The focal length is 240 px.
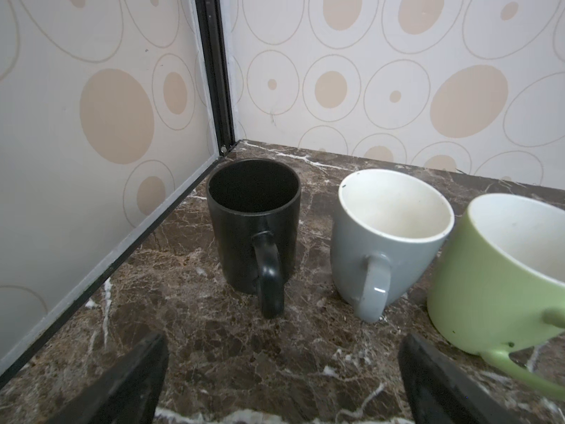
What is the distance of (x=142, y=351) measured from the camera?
0.268ft

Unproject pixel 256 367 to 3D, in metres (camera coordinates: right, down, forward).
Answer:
(-0.020, 0.114, 0.186)

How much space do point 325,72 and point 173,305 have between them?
0.407 metres

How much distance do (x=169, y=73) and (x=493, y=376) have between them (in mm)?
498

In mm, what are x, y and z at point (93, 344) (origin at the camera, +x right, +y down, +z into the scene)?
(-156, 102, 197)

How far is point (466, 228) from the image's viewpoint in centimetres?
16.0

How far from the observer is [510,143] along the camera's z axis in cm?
40.0

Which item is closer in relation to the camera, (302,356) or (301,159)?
(302,356)

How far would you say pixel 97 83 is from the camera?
264 millimetres

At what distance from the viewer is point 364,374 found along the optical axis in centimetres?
18.3

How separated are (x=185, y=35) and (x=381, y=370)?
48.9cm

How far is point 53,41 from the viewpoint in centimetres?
22.0

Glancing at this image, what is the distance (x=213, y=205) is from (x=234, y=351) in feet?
0.371

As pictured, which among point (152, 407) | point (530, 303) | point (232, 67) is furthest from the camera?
point (232, 67)

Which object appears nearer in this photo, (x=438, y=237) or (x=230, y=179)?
(x=438, y=237)

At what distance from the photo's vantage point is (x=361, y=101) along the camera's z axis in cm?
42.8

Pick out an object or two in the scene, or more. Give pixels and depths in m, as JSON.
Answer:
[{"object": "grey mug", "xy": [387, 235], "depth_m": 0.148}, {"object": "black mug", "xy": [253, 223], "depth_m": 0.176}]

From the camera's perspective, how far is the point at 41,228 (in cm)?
23.7
